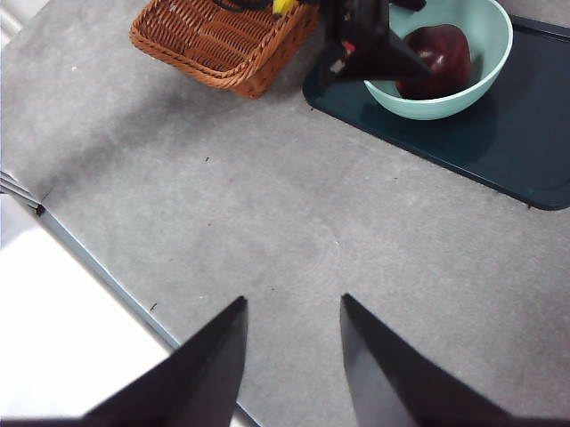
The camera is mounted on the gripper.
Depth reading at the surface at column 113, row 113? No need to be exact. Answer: It's 20 inches away.
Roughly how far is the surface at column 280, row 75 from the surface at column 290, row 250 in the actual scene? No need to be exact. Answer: Roughly 8 inches.
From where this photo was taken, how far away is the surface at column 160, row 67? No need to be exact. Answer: The camera is 20 inches from the surface at column 160, row 67.
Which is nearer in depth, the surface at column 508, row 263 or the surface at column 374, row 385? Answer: The surface at column 374, row 385 is closer to the camera.
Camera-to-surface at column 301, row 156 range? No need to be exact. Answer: 15 inches or so.
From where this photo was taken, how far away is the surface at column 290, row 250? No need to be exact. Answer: About 14 inches from the camera.
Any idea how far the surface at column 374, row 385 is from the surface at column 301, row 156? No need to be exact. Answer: approx 13 inches
